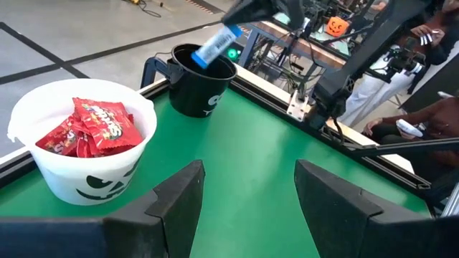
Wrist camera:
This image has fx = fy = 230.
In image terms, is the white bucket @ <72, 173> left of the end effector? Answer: yes
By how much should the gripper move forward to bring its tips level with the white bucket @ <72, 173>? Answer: 4.7 inches
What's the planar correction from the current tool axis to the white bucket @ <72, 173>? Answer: 7.1 inches left, 2.8 inches down
